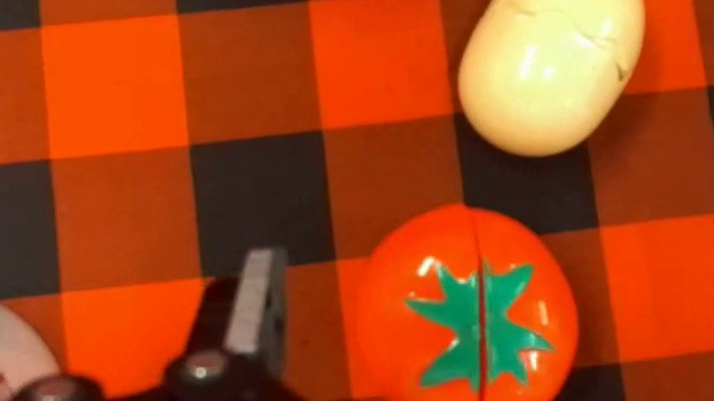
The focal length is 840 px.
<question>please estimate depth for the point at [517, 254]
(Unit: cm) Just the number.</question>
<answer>20.9</answer>
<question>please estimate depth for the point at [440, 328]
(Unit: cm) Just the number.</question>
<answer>20.8</answer>
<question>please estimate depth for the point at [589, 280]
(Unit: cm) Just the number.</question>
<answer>25.5</answer>
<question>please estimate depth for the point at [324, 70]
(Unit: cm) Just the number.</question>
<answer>25.6</answer>
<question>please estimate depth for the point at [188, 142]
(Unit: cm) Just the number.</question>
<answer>25.2</answer>
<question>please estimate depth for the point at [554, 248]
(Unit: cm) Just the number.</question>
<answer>25.5</answer>
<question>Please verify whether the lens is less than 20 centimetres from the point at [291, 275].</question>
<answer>No.</answer>
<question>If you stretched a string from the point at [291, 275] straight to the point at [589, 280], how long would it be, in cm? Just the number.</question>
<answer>9.0</answer>
